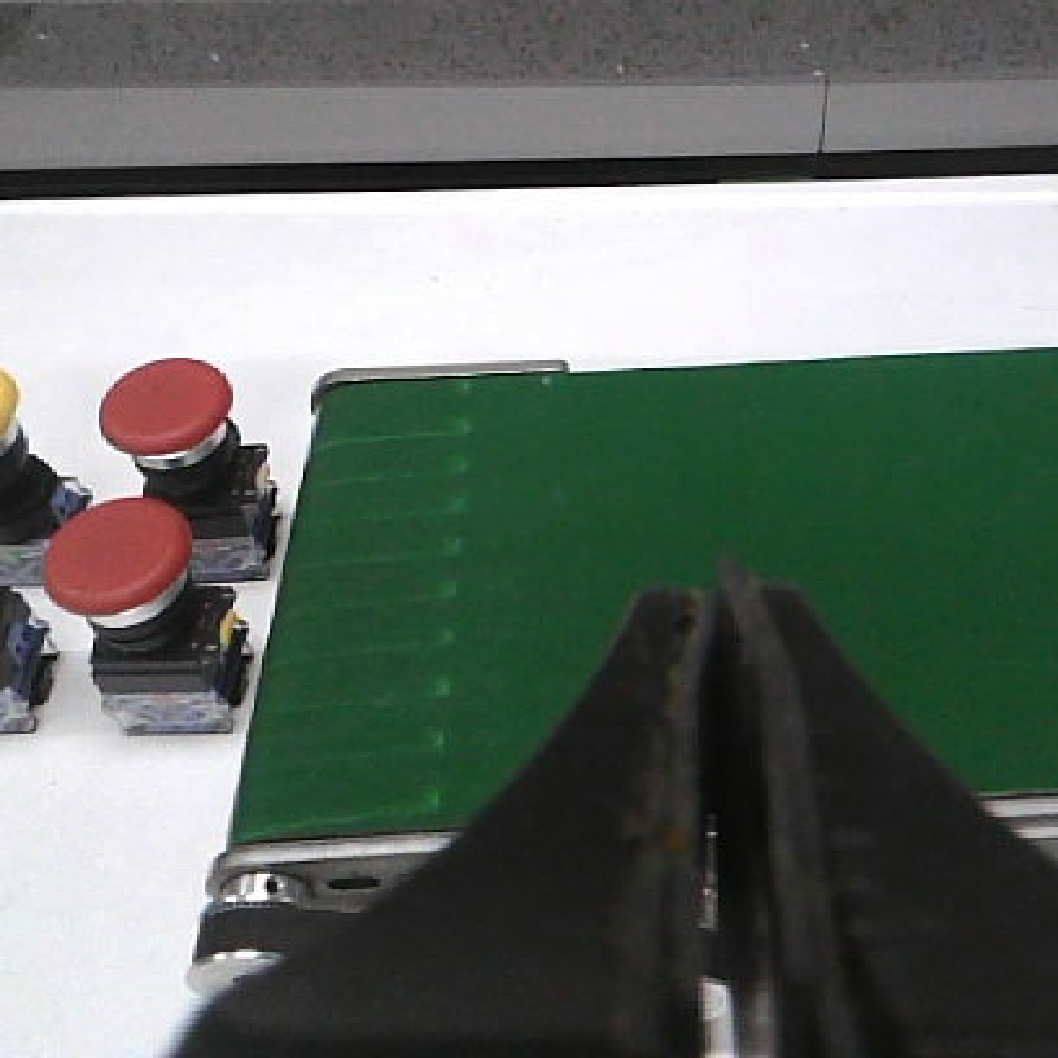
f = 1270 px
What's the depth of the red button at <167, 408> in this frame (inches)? The depth is 14.9 inches.
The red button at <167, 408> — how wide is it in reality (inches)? Somewhere near 1.4 inches.
